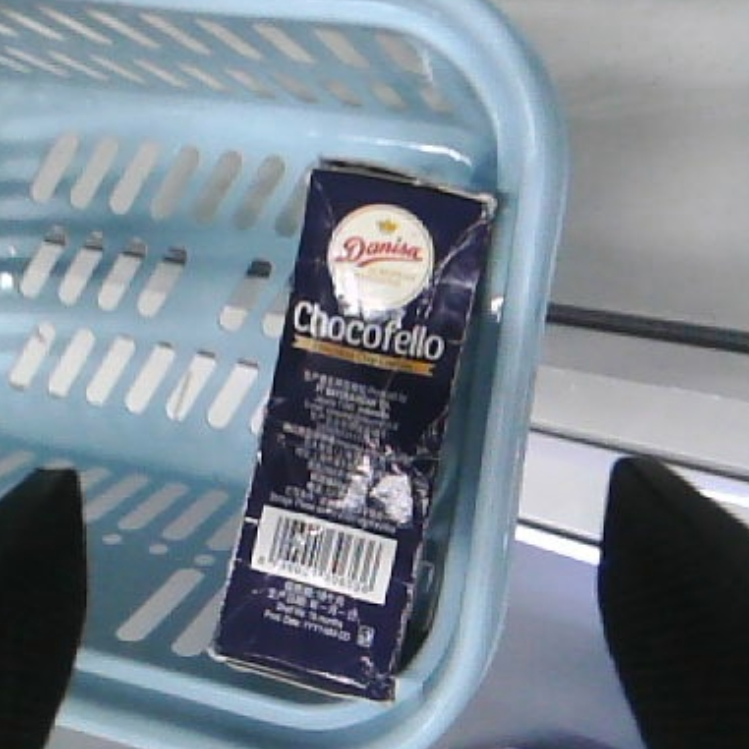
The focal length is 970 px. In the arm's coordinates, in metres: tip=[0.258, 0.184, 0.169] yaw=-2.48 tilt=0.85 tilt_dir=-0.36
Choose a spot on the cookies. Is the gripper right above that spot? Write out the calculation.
Cookies: pixel (368, 423)
Going straight down, the gripper lands at: (684, 599)
Offset right in the picture ≈ -0.034 m
Offset up in the picture ≈ 0.031 m
Picture right, in the arm's axes = (cos(yaw), sin(yaw)) = (cos(-2.48), sin(-2.48)) = (-0.789, -0.614)
Picture up, in the arm's axes = (-sin(yaw), cos(yaw)) = (0.614, -0.789)
Move = offset right × picture right + offset up × picture up = -0.034 × (-0.789, -0.614) + 0.031 × (0.614, -0.789) = (0.046, -0.004) m
New position = tip + move = (0.258, 0.184) + (0.046, -0.004) = (0.304, 0.180) m
Length of the move = √(0.046² + (-0.004)²) = 0.046 m
Lined up (within 0.02 m)? 0.046 ≥ 0.02, so no
